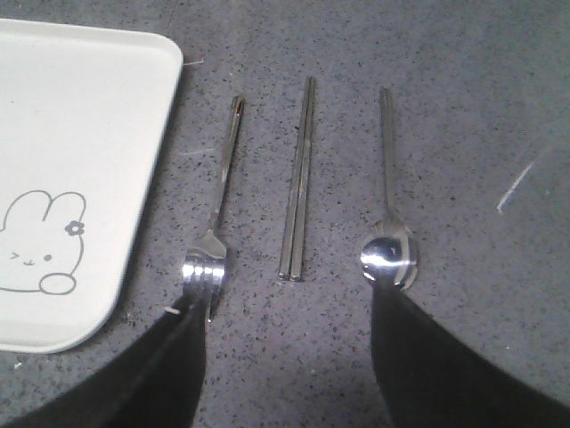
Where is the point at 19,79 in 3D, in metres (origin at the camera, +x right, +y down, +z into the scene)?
(-0.206, -0.097, 0.346)

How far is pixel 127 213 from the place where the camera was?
28.6 centimetres

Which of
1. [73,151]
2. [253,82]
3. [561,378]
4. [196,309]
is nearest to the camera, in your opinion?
[196,309]

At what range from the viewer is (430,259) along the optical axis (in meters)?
0.284

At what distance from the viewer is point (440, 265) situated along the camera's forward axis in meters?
0.282

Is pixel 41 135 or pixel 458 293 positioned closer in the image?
pixel 458 293

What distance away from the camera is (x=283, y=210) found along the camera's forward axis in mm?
297

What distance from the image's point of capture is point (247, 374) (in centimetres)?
23.7

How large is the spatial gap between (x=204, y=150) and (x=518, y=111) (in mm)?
260

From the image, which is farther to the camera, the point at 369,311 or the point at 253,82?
the point at 253,82

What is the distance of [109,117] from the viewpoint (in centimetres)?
33.1

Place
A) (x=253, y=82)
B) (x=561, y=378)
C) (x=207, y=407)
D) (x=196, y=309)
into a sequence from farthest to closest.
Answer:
(x=253, y=82)
(x=561, y=378)
(x=207, y=407)
(x=196, y=309)

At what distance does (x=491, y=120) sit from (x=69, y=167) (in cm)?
32.4

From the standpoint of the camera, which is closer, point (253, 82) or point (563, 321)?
point (563, 321)

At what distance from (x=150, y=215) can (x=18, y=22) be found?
0.733ft

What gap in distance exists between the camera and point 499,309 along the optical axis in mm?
268

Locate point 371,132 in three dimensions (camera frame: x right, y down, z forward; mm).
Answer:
(70, -56, 343)

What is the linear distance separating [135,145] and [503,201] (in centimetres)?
26.6

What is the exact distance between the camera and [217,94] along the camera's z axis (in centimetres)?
35.5

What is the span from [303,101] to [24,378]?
0.263 meters

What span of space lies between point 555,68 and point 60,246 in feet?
1.424

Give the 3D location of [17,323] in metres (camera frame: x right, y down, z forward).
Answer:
(-0.145, 0.066, 0.243)

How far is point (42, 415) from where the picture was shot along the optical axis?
65 mm
